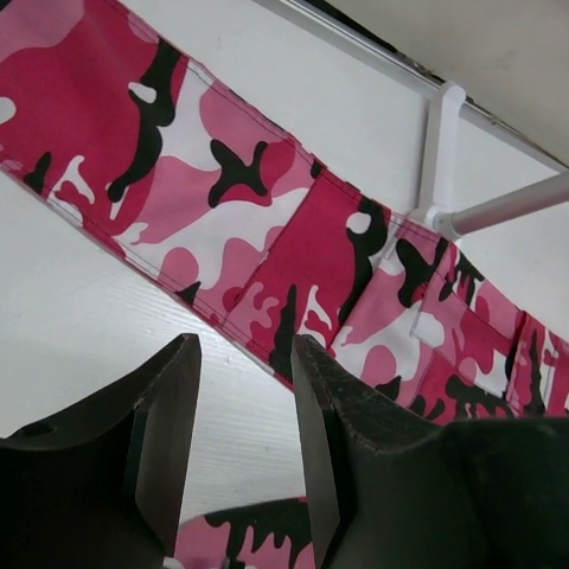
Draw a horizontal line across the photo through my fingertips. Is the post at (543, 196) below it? no
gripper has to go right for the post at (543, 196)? yes
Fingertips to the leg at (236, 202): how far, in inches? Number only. 10.9
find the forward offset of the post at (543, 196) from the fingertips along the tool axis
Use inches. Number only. 8.3
